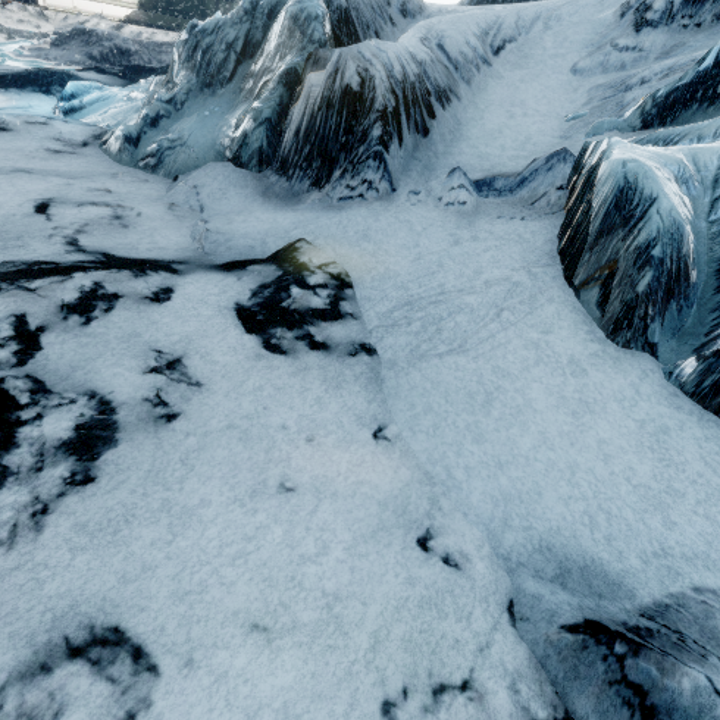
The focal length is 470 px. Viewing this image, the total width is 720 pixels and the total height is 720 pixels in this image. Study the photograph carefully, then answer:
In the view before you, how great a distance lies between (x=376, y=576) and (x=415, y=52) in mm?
9766

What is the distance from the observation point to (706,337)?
5.19 m

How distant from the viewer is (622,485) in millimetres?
4439

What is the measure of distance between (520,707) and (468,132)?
31.0ft

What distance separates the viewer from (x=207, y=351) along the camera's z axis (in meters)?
5.36

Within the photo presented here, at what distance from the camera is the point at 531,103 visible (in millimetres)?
10092

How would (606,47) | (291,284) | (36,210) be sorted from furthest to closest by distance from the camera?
(606,47), (36,210), (291,284)

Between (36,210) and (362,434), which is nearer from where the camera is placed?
(362,434)

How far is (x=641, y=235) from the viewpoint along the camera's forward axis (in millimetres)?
5369

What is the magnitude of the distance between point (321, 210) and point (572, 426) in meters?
5.69

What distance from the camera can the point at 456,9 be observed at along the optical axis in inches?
581

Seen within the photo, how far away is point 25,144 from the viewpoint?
35.2 feet

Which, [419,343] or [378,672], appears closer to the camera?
[378,672]

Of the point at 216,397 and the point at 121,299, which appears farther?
the point at 121,299

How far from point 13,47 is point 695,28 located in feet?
98.9

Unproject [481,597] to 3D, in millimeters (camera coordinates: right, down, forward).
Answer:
(922, 1821, 3723)

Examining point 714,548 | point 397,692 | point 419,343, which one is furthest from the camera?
point 419,343

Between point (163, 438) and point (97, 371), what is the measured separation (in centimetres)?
107

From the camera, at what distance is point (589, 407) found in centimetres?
504

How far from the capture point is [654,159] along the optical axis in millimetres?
6106

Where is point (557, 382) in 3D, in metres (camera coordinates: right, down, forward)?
(2.16, 0.24, 5.30)

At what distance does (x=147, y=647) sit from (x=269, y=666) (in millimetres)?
789

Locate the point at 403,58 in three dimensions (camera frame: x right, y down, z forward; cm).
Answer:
(80, -571, 876)
